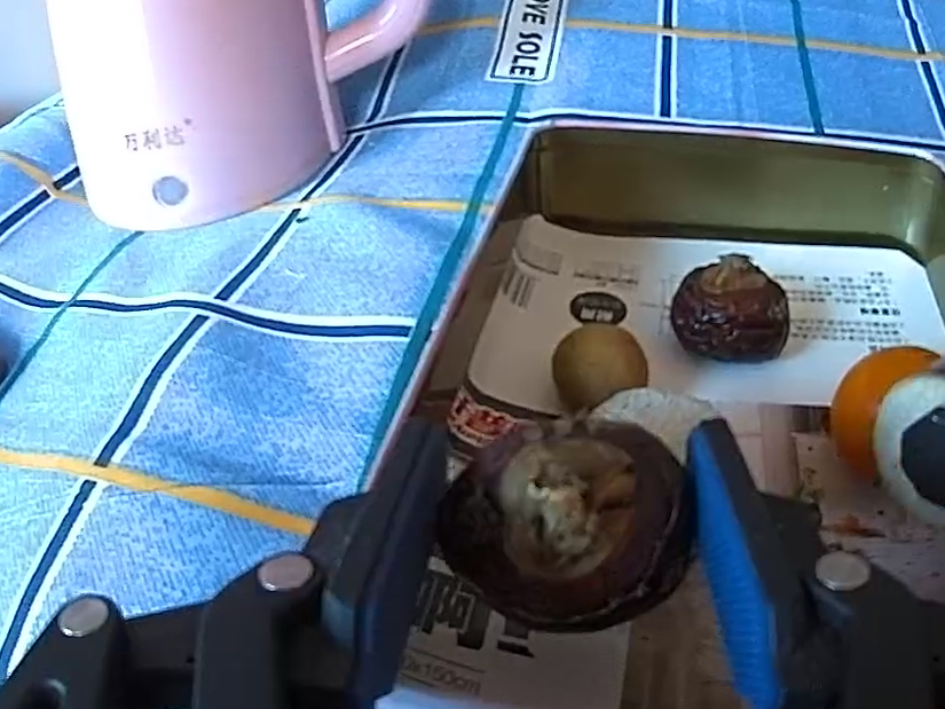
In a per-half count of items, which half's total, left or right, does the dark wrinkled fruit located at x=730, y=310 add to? right
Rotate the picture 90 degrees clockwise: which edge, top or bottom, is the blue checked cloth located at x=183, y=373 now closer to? top
